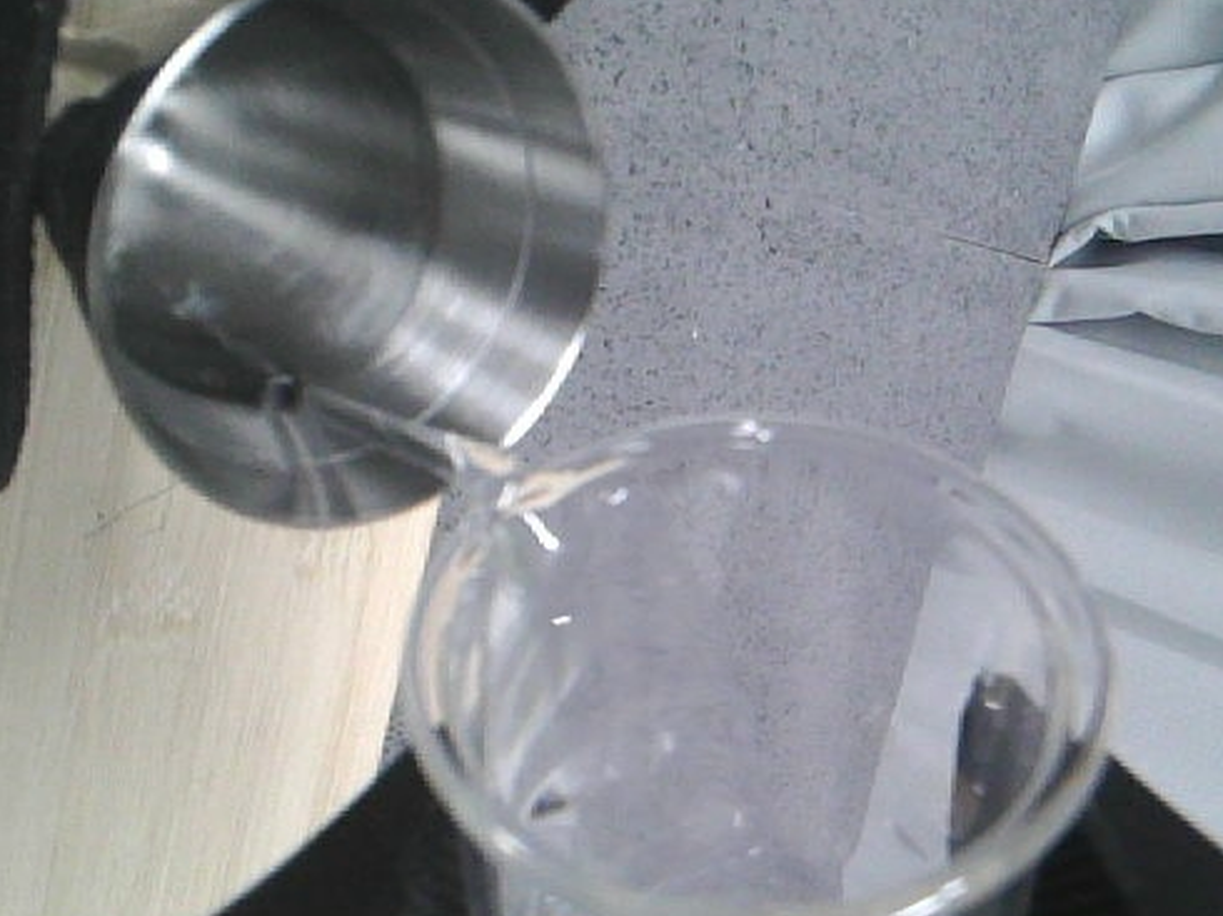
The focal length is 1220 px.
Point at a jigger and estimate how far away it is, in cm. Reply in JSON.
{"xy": [353, 218], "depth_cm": 11.2}
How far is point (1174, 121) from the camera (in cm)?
52.8
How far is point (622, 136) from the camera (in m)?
0.33
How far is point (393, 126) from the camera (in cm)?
10.7
